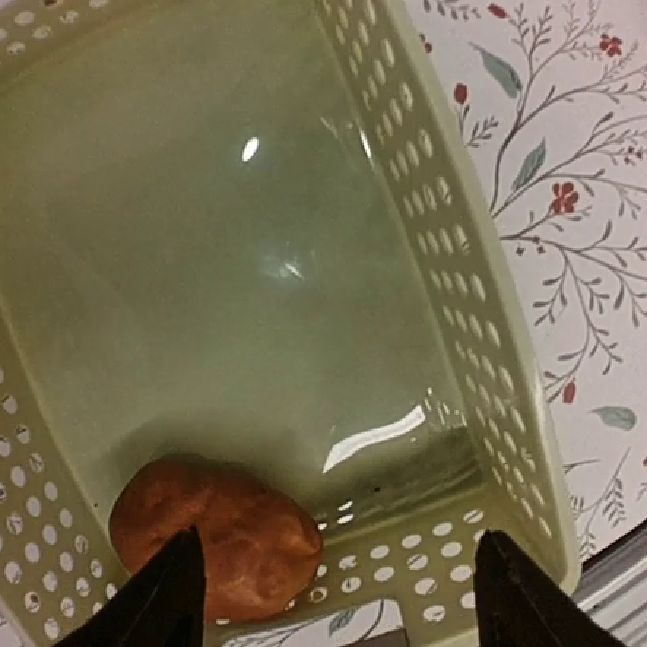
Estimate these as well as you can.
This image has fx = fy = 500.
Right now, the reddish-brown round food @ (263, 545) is 8.8 cm from the gripper tips.
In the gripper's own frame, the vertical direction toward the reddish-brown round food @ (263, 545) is down.
